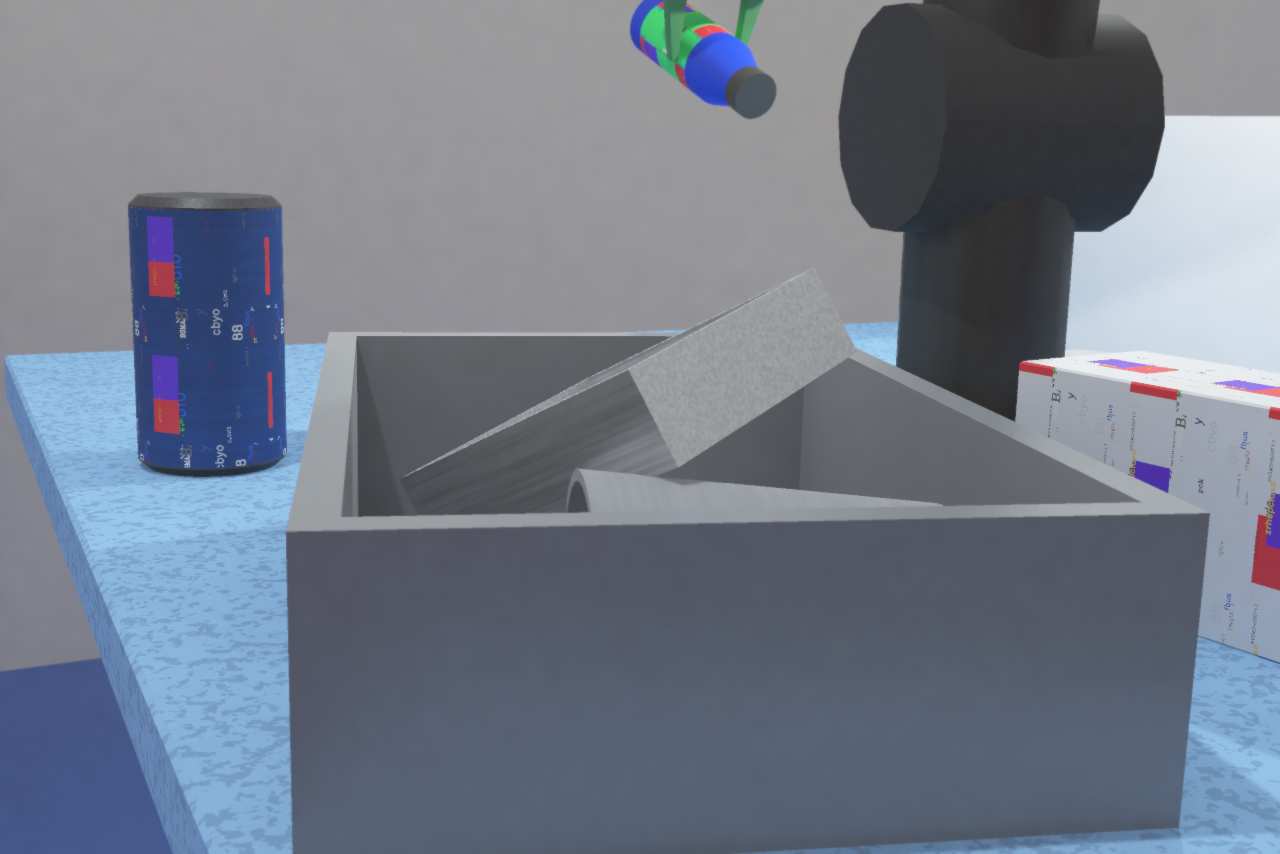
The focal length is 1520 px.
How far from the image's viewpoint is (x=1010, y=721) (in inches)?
13.35

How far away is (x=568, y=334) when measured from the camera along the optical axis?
23.77 inches

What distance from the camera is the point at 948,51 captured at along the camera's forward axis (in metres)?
0.617

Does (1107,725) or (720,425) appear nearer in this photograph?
(1107,725)

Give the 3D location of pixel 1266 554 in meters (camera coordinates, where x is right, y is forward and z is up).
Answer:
(0.191, 0.464, -0.039)

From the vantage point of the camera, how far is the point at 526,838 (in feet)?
1.066

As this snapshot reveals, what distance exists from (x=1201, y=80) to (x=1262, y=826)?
3316 mm

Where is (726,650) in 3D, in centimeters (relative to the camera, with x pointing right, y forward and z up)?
(1.8, 32.4, -4.8)

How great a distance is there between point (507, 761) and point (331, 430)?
12.1 cm

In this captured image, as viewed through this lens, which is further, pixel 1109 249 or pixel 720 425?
pixel 1109 249

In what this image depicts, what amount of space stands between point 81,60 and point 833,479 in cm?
247.1

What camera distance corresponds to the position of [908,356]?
682mm

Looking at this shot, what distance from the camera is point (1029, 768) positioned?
0.342 m

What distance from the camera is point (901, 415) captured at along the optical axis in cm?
50.4

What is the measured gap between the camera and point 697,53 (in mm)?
967

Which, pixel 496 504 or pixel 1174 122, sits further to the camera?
pixel 1174 122

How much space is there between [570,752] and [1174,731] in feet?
0.455
